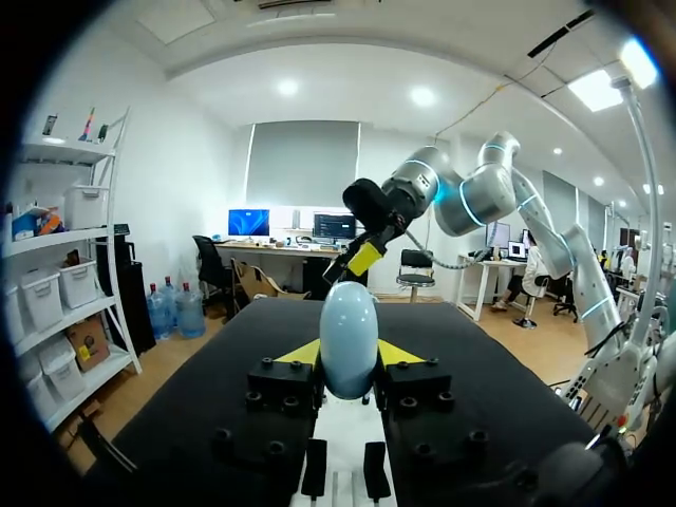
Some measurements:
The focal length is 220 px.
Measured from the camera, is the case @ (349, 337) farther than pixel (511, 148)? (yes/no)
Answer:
no
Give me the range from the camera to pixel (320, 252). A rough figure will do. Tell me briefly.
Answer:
The scene depth at pixel (320, 252) is 2.1 meters.
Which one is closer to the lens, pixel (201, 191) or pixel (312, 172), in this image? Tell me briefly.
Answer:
Depth-wise, of pixel (201, 191) and pixel (312, 172), the nearer is pixel (201, 191).
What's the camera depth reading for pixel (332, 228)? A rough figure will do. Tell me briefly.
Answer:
Measured from the camera, pixel (332, 228) is 2.5 meters away.
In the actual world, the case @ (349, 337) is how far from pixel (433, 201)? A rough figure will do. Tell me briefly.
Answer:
distance from the case @ (349, 337) to pixel (433, 201) is roughly 0.4 meters
